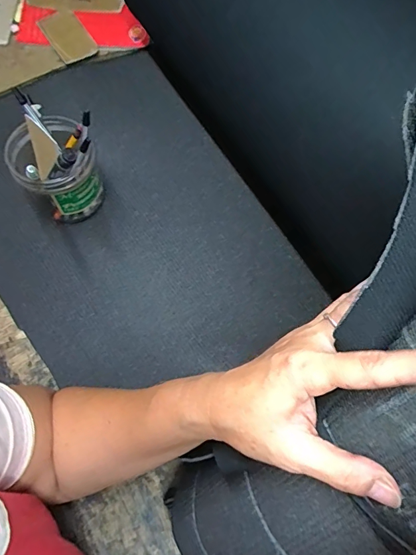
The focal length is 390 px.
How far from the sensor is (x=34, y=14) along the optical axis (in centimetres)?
63.3

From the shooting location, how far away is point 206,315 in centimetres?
45.3

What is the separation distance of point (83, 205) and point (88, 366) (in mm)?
189

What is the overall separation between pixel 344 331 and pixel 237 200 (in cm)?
35.0

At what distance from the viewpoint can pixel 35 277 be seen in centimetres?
47.0

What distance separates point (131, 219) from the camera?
0.500 metres

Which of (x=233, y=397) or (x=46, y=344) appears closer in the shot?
(x=233, y=397)

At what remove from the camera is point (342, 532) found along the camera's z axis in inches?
8.39

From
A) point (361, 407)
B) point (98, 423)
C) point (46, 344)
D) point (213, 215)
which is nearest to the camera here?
point (361, 407)

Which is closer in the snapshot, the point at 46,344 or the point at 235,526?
the point at 235,526

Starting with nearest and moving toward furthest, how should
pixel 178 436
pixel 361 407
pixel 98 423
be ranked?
1. pixel 361 407
2. pixel 178 436
3. pixel 98 423

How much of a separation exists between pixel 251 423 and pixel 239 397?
0.60 inches

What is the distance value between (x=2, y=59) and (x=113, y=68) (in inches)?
6.68

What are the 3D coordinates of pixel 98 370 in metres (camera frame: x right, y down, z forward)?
(-0.121, 0.103, 0.432)

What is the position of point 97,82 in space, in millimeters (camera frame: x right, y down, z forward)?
(-161, -284, 579)

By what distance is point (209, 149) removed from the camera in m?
0.541

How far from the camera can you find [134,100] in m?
0.577

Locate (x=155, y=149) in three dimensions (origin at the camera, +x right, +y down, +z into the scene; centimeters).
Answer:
(-7.2, -17.6, 54.3)

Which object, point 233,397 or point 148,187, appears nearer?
point 233,397

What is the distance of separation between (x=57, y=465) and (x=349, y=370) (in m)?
0.247

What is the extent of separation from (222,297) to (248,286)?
34 mm

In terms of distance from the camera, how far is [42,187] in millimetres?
420

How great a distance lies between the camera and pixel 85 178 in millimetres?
439
